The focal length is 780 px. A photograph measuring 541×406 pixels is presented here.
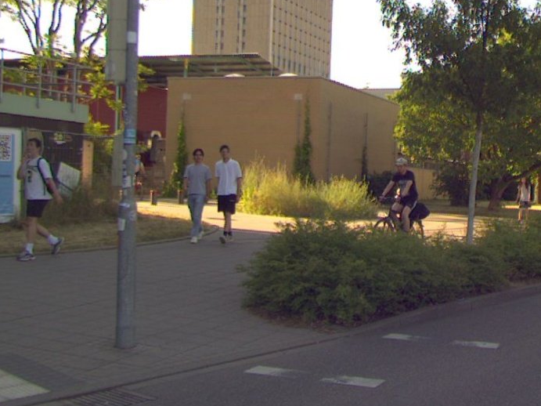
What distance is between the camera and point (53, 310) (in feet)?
28.3

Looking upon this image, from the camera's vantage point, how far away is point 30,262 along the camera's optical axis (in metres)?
11.8

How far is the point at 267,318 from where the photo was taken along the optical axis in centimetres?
848

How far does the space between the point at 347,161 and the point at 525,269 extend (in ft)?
90.5

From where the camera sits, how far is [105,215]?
1832 cm

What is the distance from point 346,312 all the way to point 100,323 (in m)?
2.49

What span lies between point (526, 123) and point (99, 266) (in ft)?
69.9

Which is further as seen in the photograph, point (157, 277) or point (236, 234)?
point (236, 234)

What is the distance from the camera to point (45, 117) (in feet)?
58.8

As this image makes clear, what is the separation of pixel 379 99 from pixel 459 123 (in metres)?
13.0

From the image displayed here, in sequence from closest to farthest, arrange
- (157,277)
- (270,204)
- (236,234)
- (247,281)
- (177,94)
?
(247,281), (157,277), (236,234), (270,204), (177,94)

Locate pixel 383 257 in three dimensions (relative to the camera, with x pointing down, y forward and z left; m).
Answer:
(0.60, 8.85, -1.30)

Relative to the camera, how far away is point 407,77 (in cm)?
1235

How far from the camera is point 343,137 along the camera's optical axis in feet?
127

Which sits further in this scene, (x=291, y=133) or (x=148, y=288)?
(x=291, y=133)

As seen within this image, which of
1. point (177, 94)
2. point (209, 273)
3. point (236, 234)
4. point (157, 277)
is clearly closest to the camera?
point (157, 277)

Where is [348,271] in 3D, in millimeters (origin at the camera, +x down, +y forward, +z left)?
(705, 8302, -840)

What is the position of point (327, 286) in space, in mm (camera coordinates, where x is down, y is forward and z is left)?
(878, 8502, -634)

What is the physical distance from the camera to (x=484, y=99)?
1136 centimetres

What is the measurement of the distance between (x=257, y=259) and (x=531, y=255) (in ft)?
15.5

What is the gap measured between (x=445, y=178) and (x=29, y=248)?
30697mm

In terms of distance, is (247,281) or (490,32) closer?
(247,281)

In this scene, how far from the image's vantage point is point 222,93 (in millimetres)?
38441
